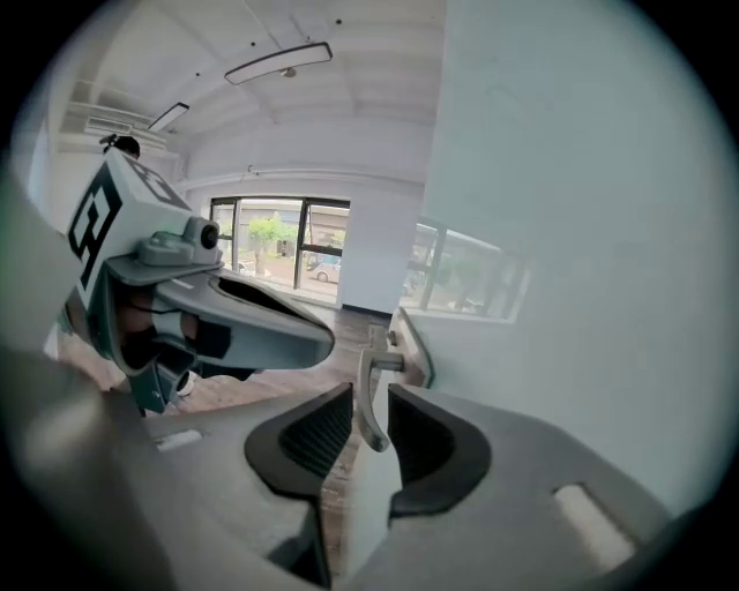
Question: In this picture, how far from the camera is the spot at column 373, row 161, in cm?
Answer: 205.2 cm.

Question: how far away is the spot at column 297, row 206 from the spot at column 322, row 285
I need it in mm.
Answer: 1452 mm.

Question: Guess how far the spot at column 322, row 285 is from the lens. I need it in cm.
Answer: 300.4 cm.

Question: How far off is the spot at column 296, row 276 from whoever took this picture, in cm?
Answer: 297.5 cm.

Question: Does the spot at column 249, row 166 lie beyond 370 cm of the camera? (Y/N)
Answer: N.

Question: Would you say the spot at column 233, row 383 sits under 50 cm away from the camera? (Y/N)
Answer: N.

